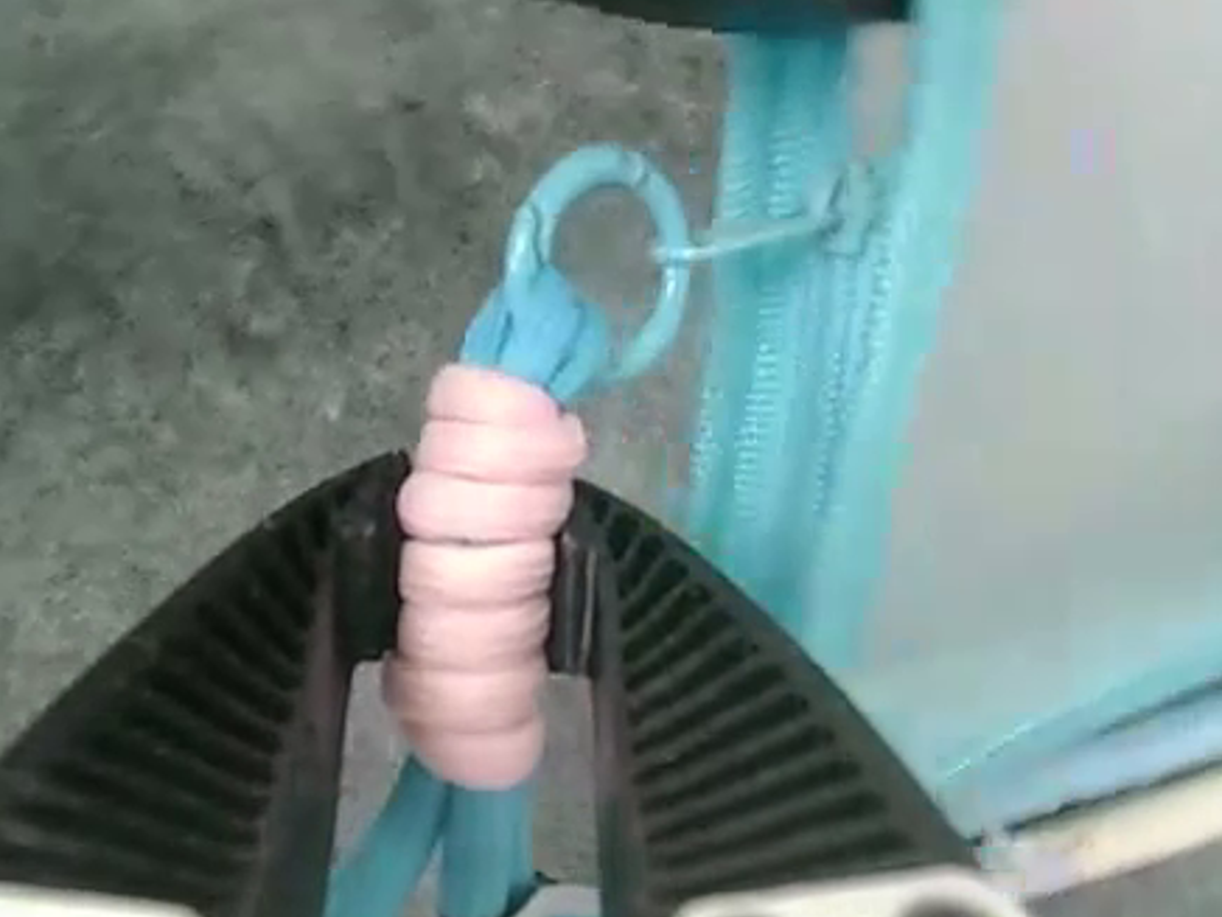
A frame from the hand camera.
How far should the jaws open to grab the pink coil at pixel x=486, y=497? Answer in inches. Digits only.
0.6
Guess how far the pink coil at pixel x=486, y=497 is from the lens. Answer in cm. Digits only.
11.9
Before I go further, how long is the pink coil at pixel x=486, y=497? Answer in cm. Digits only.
3.9
